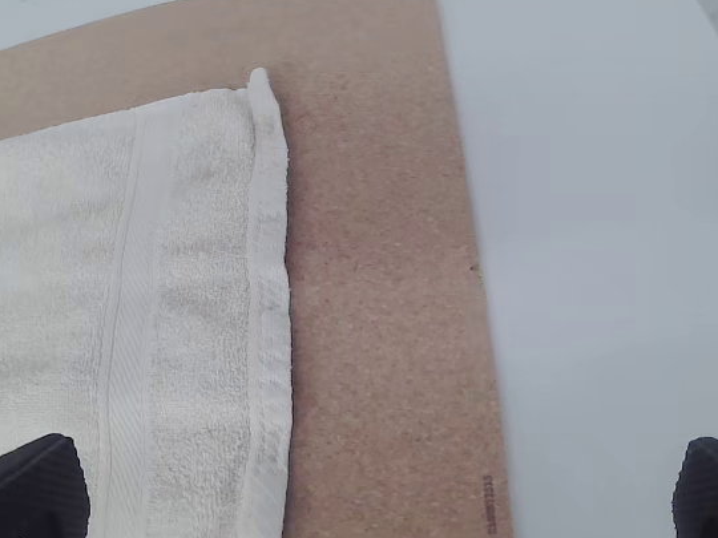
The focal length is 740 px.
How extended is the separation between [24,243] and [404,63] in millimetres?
230

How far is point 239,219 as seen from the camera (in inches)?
13.41

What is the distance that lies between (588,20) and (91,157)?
299mm

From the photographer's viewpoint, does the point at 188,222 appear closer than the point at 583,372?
No

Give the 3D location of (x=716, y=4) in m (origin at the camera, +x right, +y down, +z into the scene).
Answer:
(0.472, -0.363, 0.811)

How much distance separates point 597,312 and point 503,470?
82 mm

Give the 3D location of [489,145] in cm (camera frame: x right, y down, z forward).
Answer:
(6.4, -6.2, 35.4)

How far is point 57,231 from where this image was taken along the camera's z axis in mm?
353

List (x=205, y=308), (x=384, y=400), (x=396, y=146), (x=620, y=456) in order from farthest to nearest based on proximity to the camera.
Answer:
(x=396, y=146), (x=205, y=308), (x=384, y=400), (x=620, y=456)

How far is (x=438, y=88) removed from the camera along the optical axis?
37.8 cm

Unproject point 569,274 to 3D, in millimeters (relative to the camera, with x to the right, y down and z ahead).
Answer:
(92, 2, 312)

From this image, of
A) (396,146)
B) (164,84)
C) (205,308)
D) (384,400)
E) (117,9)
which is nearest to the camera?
(384,400)

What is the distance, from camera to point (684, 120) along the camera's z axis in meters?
0.35

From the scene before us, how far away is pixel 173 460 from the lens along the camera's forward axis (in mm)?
281

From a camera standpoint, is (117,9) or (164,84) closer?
(164,84)

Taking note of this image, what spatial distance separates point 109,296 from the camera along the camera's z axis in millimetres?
328

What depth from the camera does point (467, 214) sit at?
33.4cm

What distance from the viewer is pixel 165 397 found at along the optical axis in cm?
29.5

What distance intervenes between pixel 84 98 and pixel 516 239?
275mm

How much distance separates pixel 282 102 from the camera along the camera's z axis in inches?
15.18

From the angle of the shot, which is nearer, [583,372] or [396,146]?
[583,372]

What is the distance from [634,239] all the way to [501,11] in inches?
6.83
